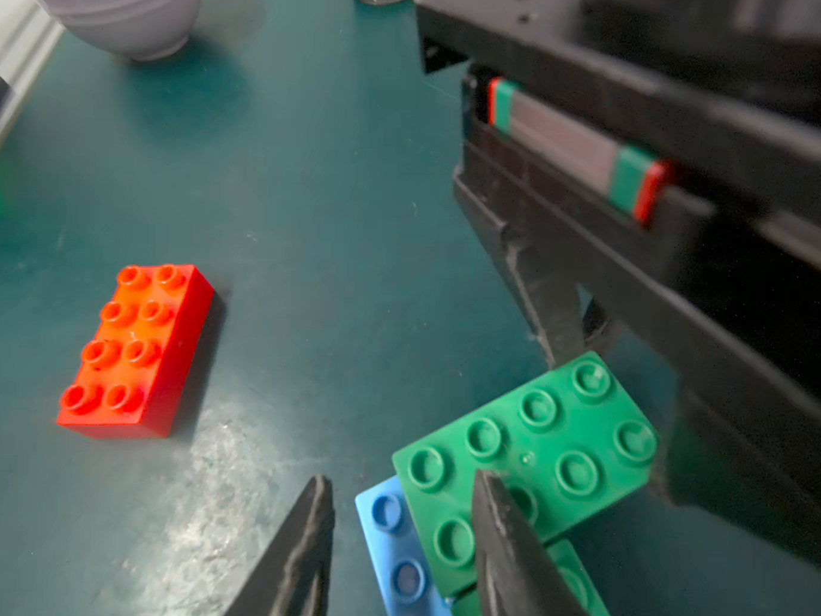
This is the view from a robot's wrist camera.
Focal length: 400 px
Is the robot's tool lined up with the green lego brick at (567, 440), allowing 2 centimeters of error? Nope
